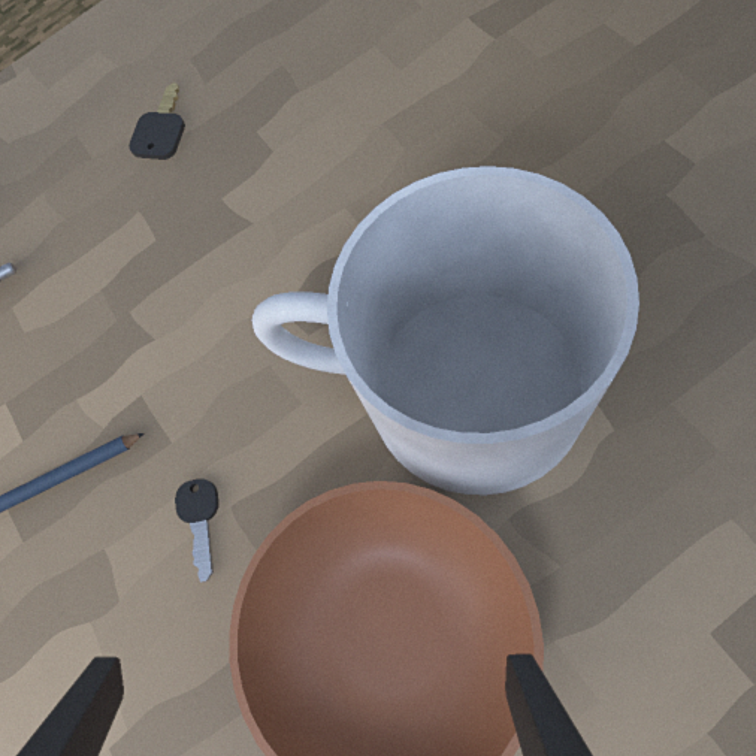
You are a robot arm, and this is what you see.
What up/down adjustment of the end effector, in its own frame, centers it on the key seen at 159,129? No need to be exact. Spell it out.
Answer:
thirteen centimetres up
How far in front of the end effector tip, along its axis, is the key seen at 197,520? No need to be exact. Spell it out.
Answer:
fourteen centimetres
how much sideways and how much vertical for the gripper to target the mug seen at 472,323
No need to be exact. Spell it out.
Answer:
six centimetres right / four centimetres up
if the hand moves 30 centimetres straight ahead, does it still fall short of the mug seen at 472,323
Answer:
no
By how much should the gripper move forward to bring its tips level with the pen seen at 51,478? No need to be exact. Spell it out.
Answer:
sixteen centimetres
